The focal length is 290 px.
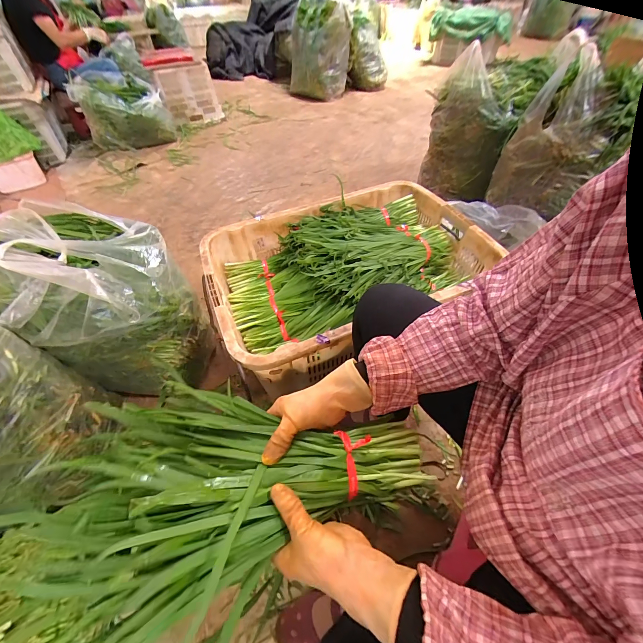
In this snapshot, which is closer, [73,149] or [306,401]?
[306,401]

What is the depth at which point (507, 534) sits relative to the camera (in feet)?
0.942

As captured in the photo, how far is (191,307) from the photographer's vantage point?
0.765m

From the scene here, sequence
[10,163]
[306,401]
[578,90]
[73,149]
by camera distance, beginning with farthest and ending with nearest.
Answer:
[73,149] > [10,163] > [578,90] > [306,401]

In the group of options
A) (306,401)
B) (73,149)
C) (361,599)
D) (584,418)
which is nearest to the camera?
(584,418)

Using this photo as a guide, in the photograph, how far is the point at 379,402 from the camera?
1.258 ft

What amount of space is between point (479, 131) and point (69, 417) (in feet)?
4.869

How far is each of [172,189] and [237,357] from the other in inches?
58.78

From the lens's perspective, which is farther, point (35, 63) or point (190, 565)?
point (35, 63)

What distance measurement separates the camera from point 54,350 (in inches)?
26.01

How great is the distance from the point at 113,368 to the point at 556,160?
132.2cm

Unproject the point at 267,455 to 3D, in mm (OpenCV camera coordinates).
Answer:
(-65, 162, 355)

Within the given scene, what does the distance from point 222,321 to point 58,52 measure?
2323 mm

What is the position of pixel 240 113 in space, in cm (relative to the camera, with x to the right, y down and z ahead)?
(-62.4, -160.6, 226.2)

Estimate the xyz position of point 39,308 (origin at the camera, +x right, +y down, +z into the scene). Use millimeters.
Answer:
(-613, -29, 636)

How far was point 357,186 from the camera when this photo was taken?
5.369ft

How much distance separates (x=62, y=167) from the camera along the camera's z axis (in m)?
1.773

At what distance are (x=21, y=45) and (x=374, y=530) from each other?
2.786 m

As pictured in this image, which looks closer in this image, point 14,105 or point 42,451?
point 42,451

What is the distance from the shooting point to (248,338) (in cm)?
71.4

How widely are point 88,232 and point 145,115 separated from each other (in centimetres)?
141.3

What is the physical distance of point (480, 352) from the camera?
350mm

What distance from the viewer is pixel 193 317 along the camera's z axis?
77.0 cm
